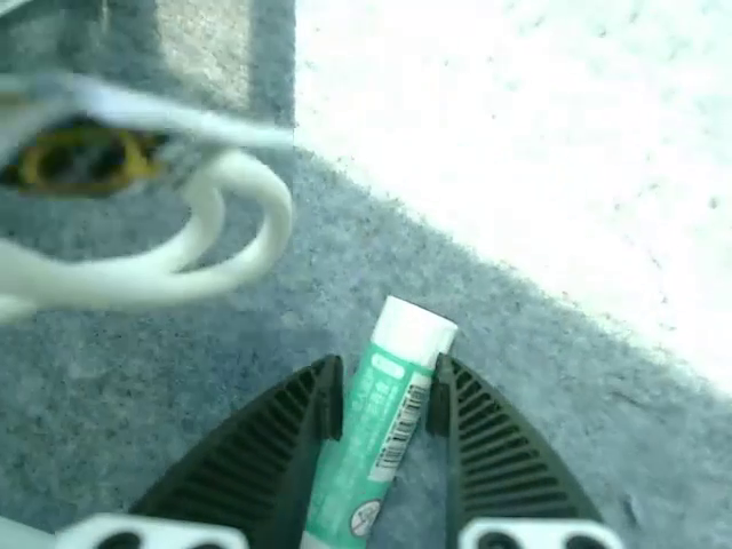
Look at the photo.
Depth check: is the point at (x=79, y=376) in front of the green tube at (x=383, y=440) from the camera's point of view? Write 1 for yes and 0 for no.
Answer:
0
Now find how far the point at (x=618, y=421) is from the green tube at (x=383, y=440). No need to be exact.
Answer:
It comes to 6 centimeters.
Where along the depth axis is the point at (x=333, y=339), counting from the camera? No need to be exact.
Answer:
Its depth is about 15 centimeters.
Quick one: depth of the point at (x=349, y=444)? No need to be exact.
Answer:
About 13 centimeters.
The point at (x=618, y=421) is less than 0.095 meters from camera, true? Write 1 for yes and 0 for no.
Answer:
0
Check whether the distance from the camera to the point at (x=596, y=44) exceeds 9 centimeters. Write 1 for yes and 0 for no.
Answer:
1
